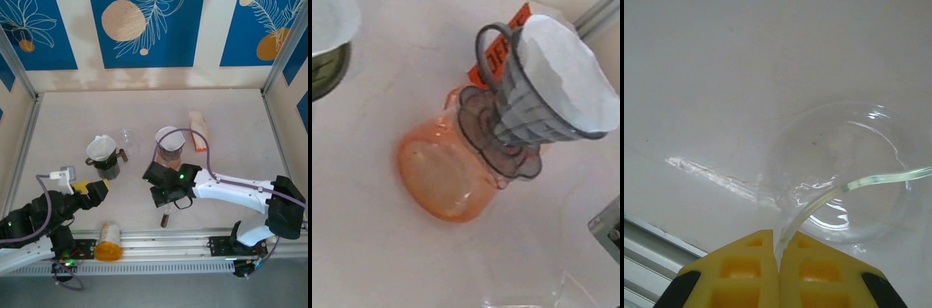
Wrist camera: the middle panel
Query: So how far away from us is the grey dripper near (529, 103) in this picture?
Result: around 35.1 centimeters
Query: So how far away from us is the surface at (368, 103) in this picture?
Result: around 47.0 centimeters
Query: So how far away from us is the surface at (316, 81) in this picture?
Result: around 19.8 centimeters
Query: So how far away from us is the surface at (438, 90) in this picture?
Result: around 56.0 centimeters
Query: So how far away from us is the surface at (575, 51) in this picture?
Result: around 38.7 centimeters
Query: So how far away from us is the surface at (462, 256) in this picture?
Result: around 44.6 centimeters
